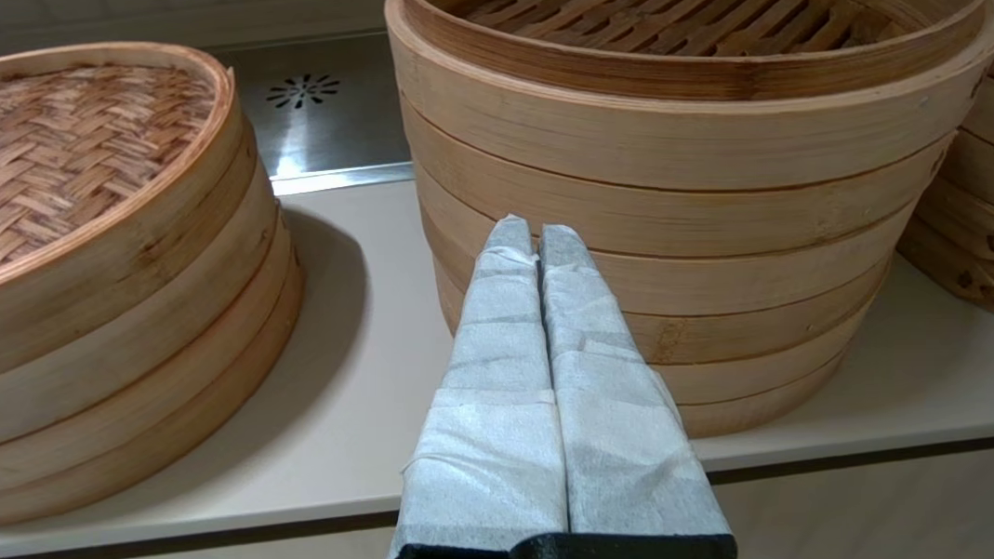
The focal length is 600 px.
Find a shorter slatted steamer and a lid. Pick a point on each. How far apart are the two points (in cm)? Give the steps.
Shorter slatted steamer: at (688, 86), depth ≈ 19.8 cm
Lid: at (19, 154), depth ≈ 30.1 cm
Difference across the image ≈ 30.2 cm
Depth difference = 30.1 - 19.8 = 10.3 cm
Total distance = √(difference across the image² + depth difference²) = √(30.2² + 10.3²) = 31.9 cm
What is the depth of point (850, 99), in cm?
19.5
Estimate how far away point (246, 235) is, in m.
0.331
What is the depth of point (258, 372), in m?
0.366
